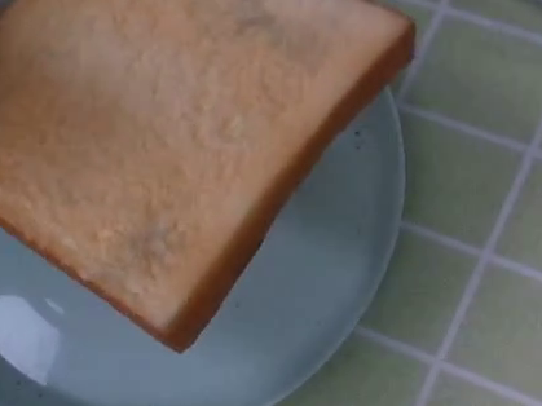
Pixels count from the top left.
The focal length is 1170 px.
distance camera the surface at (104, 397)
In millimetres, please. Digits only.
401
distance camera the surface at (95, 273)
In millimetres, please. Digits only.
338
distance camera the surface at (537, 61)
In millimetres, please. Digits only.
418
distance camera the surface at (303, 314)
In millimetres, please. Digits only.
397
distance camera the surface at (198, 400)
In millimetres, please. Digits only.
395
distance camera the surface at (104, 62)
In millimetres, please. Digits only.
354
